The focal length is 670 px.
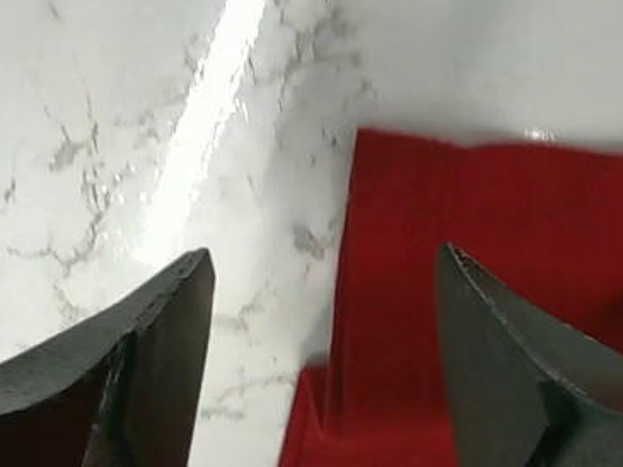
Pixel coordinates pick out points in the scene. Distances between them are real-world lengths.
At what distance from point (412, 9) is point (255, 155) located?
5.7 centimetres

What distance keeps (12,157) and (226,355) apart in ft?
0.278

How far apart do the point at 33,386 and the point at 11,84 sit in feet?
0.417

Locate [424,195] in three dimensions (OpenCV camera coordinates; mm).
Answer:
(30, -11, 180)

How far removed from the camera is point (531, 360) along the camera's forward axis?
3.40 inches

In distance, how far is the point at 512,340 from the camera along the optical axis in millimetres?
93

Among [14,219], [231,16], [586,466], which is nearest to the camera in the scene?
[586,466]

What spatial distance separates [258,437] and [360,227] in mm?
81

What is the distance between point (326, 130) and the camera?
6.97 inches

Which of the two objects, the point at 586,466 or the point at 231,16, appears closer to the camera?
the point at 586,466

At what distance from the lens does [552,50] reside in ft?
0.535

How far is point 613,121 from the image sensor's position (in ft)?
0.554

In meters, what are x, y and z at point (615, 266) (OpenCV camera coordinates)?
(0.084, 0.009, 0.182)

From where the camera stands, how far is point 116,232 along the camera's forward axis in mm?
195

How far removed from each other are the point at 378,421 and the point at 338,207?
69 millimetres

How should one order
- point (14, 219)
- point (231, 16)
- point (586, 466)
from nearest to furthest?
point (586, 466)
point (231, 16)
point (14, 219)

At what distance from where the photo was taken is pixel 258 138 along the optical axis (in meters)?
0.180

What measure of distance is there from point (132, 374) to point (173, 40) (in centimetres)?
10.5

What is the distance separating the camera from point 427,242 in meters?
0.185

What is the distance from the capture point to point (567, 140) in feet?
0.564

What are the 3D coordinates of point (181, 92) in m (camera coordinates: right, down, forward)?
(-0.034, -0.038, 0.177)

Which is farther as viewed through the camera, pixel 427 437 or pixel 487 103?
pixel 427 437

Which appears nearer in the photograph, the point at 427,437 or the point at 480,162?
the point at 480,162
